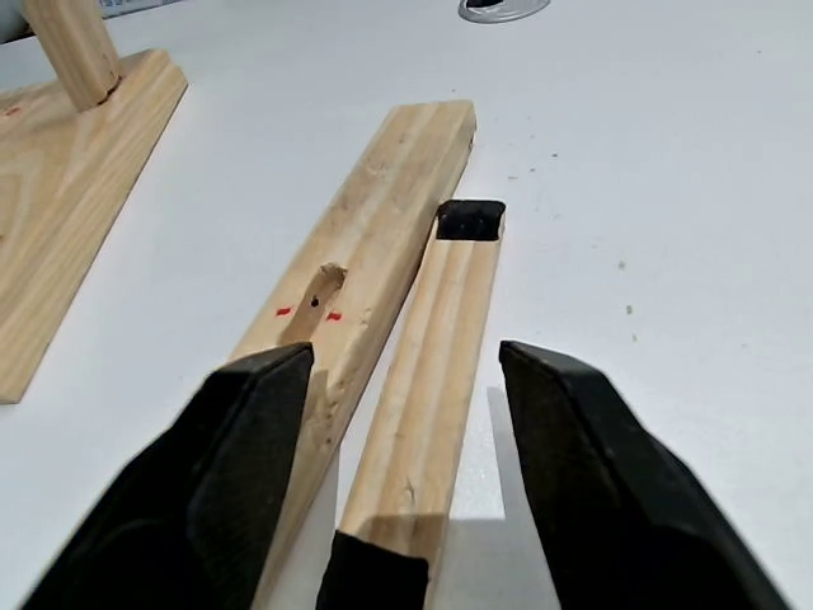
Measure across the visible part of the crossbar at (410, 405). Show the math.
Physical size ≈ 2.4 cm
Edge pixels: (380, 398), (466, 420)
Size in the image = √((466 − 380)² + (420 − 398)²) = 89 px
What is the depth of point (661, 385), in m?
0.107
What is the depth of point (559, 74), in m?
0.192
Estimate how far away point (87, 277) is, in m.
0.175
